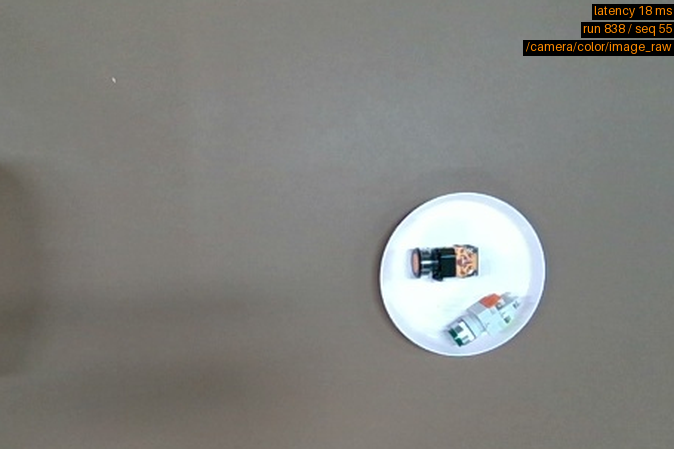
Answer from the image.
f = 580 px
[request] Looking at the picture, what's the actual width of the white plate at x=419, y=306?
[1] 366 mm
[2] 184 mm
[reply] 2
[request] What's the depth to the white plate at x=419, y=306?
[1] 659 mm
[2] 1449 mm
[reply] 1
